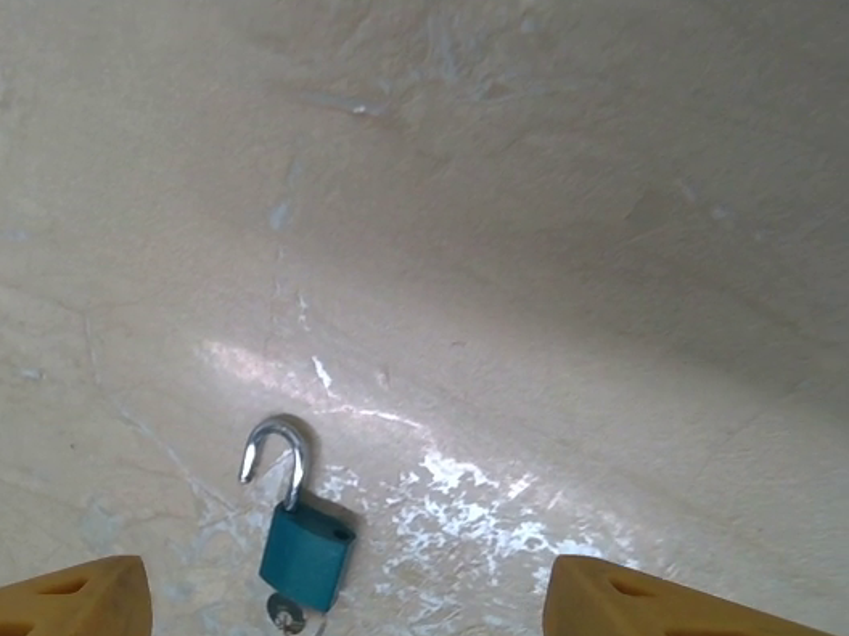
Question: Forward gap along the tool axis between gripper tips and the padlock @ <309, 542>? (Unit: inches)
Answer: 2.6 inches

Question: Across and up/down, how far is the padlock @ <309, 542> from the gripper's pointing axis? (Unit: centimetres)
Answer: 1.1 centimetres to the left; 5.3 centimetres down

